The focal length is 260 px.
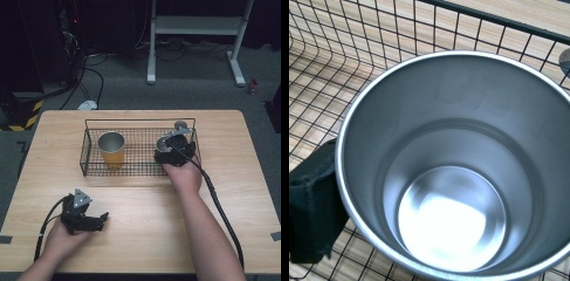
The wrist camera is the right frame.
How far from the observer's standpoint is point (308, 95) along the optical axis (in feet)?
0.642

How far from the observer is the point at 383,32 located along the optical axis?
0.232 m

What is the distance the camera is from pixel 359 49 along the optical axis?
0.675ft

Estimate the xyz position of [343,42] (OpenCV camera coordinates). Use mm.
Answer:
(-75, -85, 224)

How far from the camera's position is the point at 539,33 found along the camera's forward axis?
124mm

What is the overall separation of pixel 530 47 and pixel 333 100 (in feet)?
0.576

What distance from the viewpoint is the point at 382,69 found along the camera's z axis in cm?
20.9

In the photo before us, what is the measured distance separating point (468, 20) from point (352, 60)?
0.381 ft

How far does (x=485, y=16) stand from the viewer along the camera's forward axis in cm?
12.8

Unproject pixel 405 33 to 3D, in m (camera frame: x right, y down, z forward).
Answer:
(-0.022, -0.098, 0.232)

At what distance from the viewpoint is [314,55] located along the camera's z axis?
0.712 feet

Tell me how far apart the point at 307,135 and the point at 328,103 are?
29mm

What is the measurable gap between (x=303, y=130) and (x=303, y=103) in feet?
0.080

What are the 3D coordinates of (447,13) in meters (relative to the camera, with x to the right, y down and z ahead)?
(0.018, -0.123, 0.246)

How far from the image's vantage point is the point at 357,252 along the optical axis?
0.141 metres

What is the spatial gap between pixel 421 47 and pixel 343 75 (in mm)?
71

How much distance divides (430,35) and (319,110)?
0.117 metres

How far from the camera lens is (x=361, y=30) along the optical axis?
23.3cm
